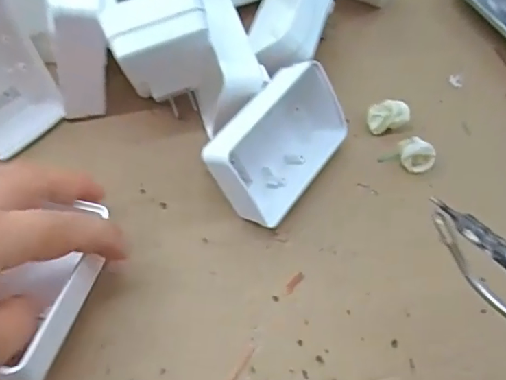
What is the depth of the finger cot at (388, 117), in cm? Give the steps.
Opposite edges: (367, 123), (409, 107)
Actual span: about 3.0 cm
Apparent span = sqrt((409 - 367)^2 + (123 - 107)^2) = 45 px
Focal length: about 510 px
Distance = focal length * actual span / apparent span = 510 * 3.0 / 45 = 34.0 cm
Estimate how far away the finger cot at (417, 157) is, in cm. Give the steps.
Opposite edges: (398, 154), (436, 154)
Actual span: about 2.4 cm
Apparent span = 436 - 398 = 38 px
Distance = focal length * actual span / apparent span = 510 * 2.4 / 38 = 32.2 cm
